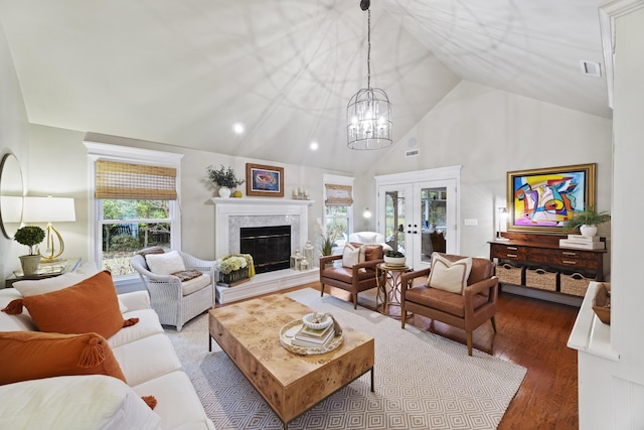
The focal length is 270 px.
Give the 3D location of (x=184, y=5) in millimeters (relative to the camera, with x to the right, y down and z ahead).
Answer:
(-1267, -1930, 2463)

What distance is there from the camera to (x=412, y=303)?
2973mm

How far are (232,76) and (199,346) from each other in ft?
10.3

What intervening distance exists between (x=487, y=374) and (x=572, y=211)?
305cm

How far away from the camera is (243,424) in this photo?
5.77ft

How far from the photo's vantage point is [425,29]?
10.9ft

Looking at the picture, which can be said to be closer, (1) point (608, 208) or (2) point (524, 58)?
(2) point (524, 58)

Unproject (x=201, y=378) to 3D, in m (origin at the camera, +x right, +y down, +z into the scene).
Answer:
(-1.00, 1.36, 2.22)

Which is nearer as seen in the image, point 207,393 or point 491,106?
point 207,393

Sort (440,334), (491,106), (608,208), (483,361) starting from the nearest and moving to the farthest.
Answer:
(483,361), (440,334), (608,208), (491,106)

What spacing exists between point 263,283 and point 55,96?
343 centimetres

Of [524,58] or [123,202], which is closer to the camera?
[524,58]

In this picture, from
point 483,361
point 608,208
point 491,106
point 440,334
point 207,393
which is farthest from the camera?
point 491,106

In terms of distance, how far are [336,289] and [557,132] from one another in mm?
4154

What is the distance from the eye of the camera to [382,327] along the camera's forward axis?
3100 mm

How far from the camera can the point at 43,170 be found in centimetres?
312

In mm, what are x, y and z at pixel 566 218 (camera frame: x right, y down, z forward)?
(3551, 44, 3887)

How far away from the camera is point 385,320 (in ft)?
10.8

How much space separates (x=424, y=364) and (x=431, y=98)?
183 inches

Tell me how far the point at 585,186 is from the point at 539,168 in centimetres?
60

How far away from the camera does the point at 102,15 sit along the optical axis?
237 centimetres

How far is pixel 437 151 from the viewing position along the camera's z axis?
17.8 feet

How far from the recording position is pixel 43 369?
0.98 metres
